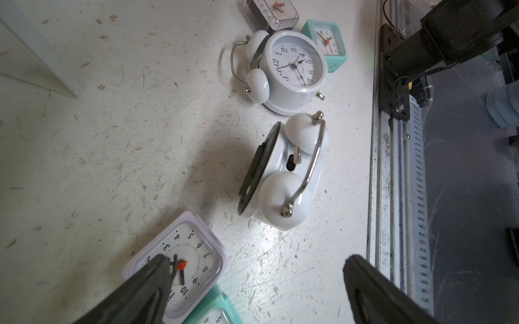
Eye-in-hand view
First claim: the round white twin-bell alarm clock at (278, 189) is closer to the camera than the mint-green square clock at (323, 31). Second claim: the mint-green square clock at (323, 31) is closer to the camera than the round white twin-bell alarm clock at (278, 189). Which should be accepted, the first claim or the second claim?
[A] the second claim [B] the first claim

B

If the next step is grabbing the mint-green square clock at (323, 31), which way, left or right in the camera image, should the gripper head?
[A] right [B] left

A

